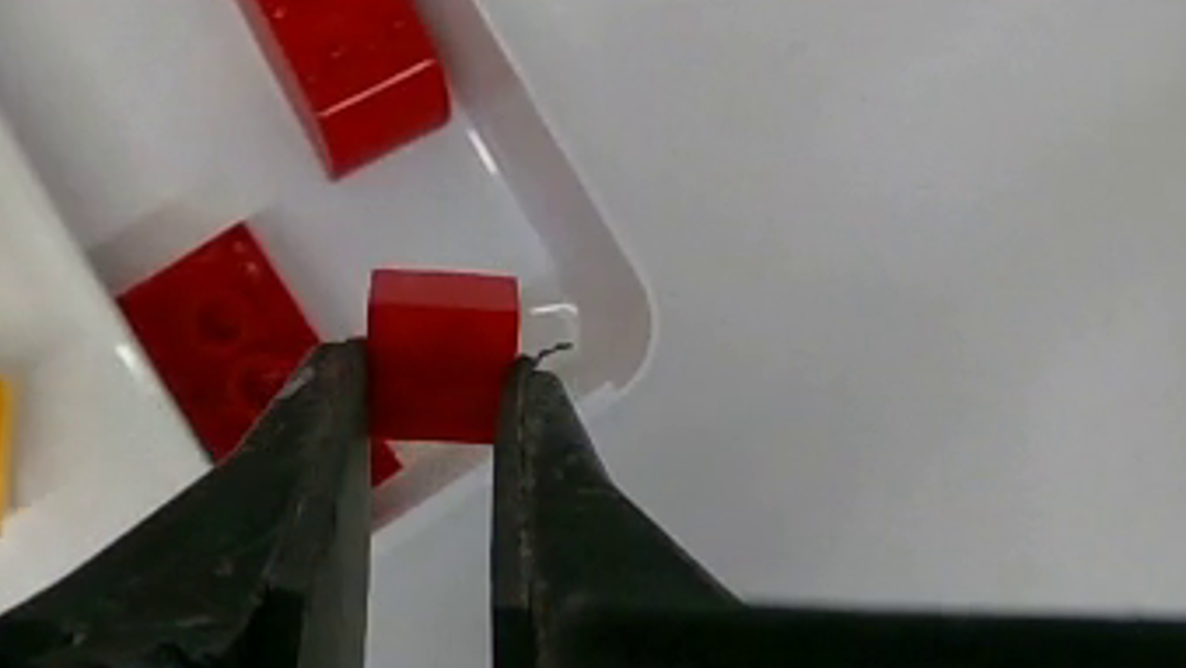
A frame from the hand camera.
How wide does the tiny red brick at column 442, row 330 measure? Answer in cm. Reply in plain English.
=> The estimated width of the tiny red brick at column 442, row 330 is 1.5 cm.
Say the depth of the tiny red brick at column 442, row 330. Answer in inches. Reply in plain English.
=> From the viewpoint of this photo, the tiny red brick at column 442, row 330 is 5.7 in away.
